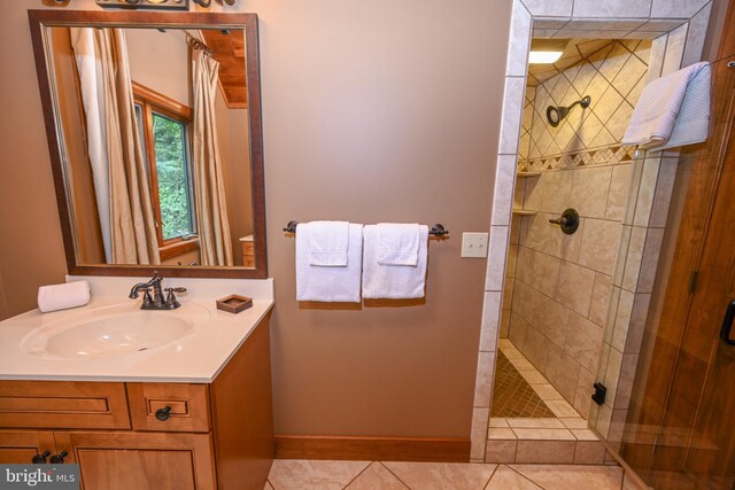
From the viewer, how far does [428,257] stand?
134 cm

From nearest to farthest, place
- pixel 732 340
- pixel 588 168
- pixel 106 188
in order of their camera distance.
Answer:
pixel 732 340
pixel 106 188
pixel 588 168

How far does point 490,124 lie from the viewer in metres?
1.22

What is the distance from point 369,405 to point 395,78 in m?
1.45

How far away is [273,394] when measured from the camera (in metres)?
1.46

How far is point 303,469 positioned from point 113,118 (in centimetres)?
174

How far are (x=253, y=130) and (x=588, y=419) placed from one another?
84.6 inches

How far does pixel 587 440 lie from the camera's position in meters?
1.50

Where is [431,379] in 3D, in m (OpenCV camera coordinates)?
(0.30, 0.63, 1.44)

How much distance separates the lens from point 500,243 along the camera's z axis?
130 centimetres

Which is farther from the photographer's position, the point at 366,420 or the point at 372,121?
the point at 366,420

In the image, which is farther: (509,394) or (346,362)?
(509,394)

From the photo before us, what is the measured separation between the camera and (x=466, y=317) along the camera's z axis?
138cm

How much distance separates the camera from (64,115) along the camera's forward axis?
1208 millimetres

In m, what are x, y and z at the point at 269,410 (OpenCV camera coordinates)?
(-0.45, 0.76, 1.41)

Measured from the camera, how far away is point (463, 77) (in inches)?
46.9

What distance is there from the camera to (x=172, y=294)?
4.07ft

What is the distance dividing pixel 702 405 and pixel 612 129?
1265mm

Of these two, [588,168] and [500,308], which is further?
[588,168]

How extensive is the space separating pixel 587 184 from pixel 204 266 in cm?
203

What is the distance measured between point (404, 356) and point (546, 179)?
5.25 ft

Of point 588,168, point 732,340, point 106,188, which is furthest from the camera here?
point 588,168

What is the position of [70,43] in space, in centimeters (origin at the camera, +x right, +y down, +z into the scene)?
(-113, -77, 116)
